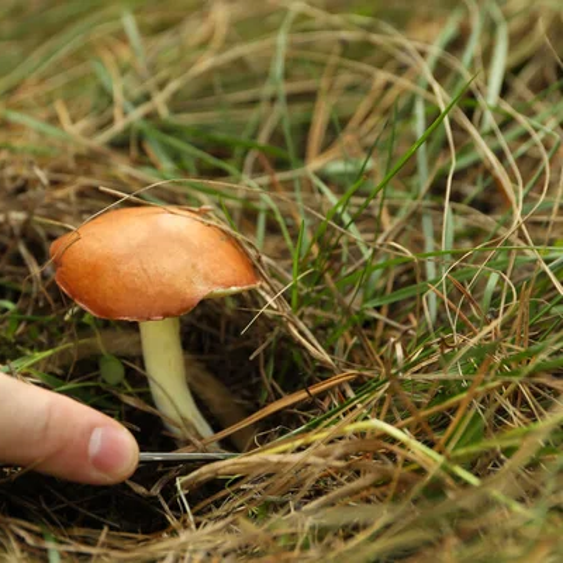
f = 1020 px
need width of the mushroom stem
Use cm. Digits only. Answer: 1.0
What is the real-world size of the mushroom at its longest? Use cm. Digits only. Answer: 6.5
Ranking the mushroom and the mushroom stem by distance from the camera, which comes out farther? Answer: mushroom stem
